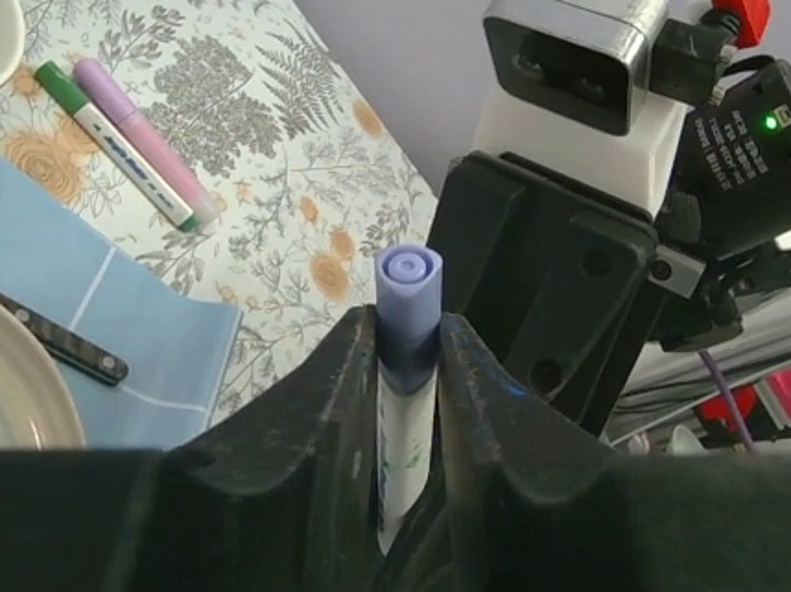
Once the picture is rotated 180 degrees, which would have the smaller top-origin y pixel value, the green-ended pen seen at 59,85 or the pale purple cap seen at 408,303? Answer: The pale purple cap.
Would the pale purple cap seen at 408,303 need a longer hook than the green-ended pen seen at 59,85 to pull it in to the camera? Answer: No.
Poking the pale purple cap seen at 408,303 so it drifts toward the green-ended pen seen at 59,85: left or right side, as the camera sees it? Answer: Right.
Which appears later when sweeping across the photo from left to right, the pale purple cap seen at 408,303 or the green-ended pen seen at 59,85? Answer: The pale purple cap.
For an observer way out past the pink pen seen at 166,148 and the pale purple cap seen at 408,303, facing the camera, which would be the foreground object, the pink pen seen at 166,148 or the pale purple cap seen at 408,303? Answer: The pink pen.
